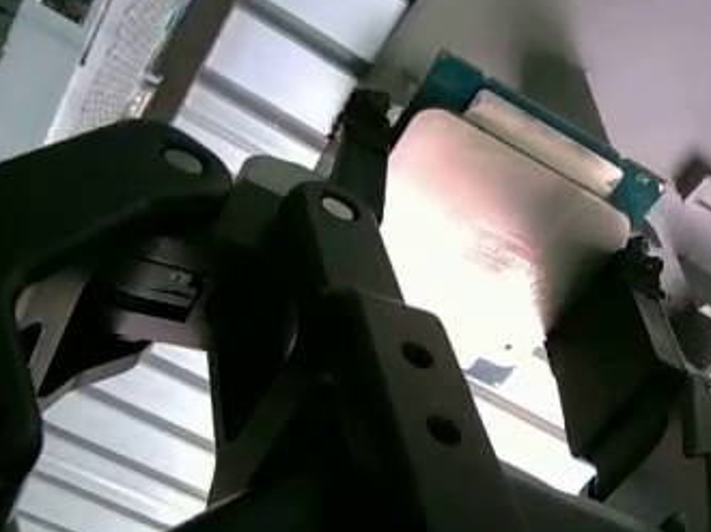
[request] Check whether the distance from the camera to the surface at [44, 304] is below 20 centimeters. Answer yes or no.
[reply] yes
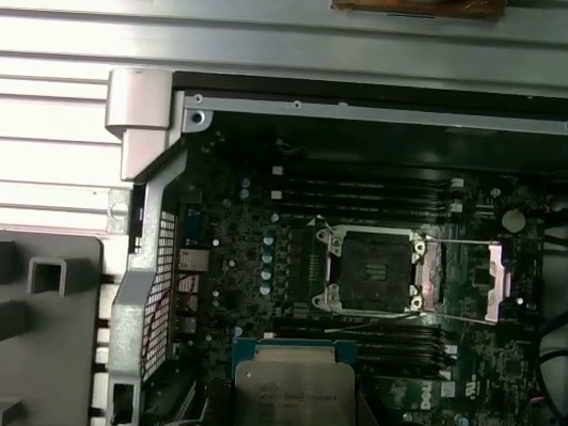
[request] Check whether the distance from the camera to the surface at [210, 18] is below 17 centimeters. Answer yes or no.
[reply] no
